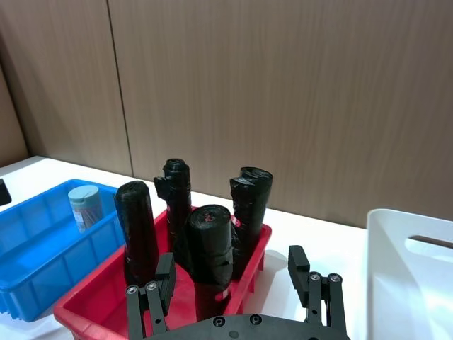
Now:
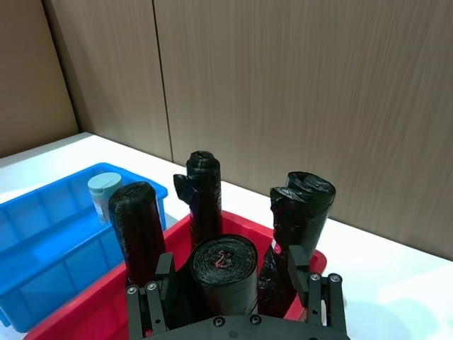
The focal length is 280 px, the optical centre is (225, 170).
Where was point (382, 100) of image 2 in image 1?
[299, 116]
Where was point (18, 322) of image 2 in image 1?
[27, 312]
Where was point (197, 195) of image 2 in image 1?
[173, 192]
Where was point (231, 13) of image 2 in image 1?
[183, 52]
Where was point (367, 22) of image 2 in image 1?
[283, 63]
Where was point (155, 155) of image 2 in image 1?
[115, 172]
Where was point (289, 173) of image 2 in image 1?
[241, 168]
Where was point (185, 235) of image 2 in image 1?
[162, 228]
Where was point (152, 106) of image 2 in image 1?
[112, 128]
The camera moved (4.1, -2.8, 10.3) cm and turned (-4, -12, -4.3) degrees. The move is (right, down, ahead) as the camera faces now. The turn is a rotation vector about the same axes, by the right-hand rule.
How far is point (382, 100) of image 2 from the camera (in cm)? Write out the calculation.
In image 1: (299, 116)
Lens distortion: small
With the camera's turn undone = (299, 116) rotated by (4, 12, 4.3) degrees = (373, 98)
Parallax in x = 373 - 382 = -9 px, too small to triangulate
Depth by eye ~ 35.5 cm
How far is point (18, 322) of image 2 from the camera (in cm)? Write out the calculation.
In image 1: (27, 312)
Lens distortion: small
With the camera's turn undone = (27, 312) rotated by (4, 12, 4.3) degrees = (101, 263)
Parallax in x = 101 - 18 = 83 px
Pixels from centre = 101 - 225 = -124 px
Depth = (focal length * move right - pixels from centre * move ahead) / parallax = (280 * 4.1 - (-124) * 10.3) / 83 = (1148 - (-1277.2)) / 83 = 2425.2 / 83 = 29.2 cm
